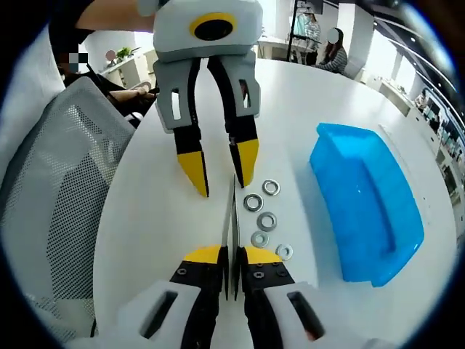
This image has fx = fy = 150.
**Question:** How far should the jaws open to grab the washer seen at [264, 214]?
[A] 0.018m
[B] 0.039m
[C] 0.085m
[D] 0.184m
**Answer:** [A]

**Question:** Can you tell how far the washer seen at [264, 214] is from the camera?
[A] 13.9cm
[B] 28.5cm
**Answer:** [A]

